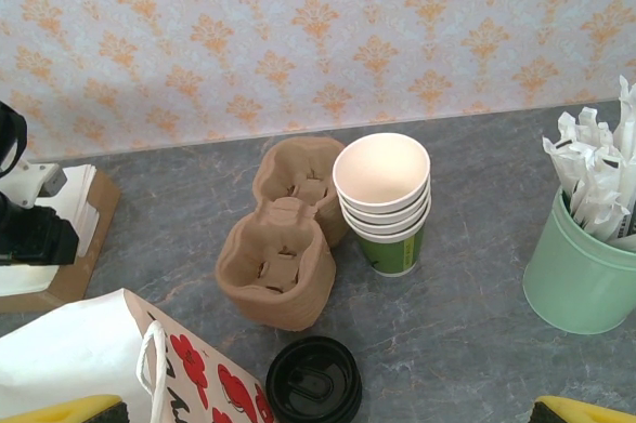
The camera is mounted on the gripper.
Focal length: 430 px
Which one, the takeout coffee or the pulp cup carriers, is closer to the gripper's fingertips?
takeout coffee
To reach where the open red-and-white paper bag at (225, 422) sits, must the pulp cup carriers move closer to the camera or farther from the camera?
closer
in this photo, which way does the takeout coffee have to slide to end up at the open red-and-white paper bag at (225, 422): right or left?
left
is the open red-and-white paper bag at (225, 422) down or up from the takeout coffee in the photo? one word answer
down
